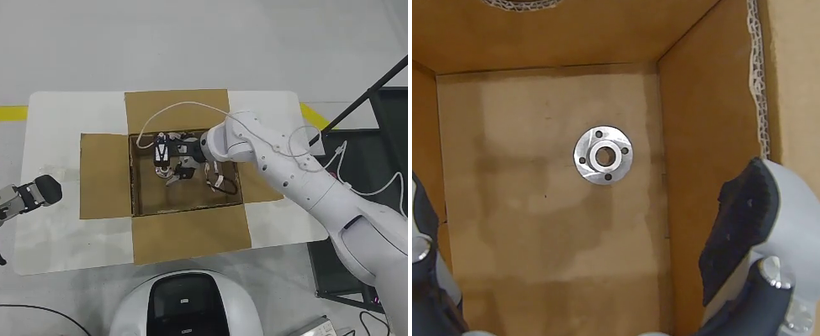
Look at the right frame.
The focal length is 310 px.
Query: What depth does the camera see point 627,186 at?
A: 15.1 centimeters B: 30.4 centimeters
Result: B
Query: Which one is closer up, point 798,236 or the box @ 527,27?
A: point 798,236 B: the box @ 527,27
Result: A
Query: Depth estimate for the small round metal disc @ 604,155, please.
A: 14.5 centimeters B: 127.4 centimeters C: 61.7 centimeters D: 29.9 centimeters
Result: D
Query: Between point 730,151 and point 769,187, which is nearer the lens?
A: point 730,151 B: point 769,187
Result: B
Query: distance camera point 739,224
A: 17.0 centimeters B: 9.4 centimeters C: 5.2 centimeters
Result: B
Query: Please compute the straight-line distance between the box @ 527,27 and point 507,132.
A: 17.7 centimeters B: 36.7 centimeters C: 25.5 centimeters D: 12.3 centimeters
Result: D
